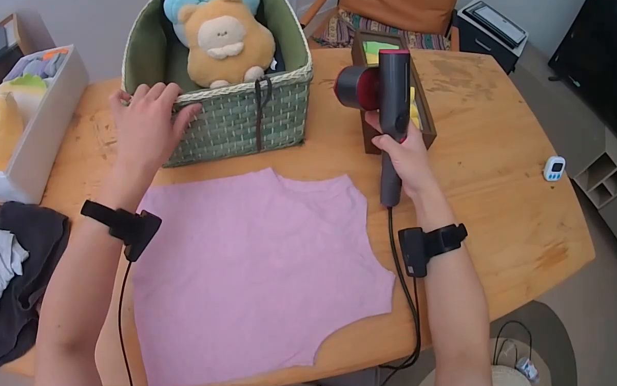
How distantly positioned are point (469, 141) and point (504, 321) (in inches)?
43.40

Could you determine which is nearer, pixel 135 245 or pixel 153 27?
pixel 135 245

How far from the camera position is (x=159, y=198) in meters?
0.50

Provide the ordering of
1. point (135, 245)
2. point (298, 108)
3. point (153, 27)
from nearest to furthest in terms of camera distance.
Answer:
point (135, 245), point (298, 108), point (153, 27)

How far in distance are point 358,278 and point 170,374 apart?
1.050 feet

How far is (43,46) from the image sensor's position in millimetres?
847

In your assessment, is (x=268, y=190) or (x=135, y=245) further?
(x=268, y=190)

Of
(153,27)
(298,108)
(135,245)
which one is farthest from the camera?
(153,27)

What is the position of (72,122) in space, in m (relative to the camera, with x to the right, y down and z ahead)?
(-0.540, -0.159, 0.564)

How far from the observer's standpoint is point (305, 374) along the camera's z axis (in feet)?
1.33

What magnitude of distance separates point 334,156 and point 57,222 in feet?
1.75

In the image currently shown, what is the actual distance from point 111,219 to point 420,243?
0.40 m

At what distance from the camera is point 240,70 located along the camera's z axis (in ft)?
1.85

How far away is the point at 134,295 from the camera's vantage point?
42.4cm

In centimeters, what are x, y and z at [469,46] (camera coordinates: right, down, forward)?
(88.9, -76.3, 140.0)

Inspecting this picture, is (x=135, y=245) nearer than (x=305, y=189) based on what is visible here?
Yes

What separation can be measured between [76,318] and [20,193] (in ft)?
1.14

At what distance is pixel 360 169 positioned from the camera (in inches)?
22.30

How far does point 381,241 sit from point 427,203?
0.11 metres

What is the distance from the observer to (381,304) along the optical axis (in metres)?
0.45

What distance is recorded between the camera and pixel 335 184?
530mm

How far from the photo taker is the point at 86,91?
613 mm

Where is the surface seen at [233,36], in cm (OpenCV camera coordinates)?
(-13.5, -29.0, 52.0)
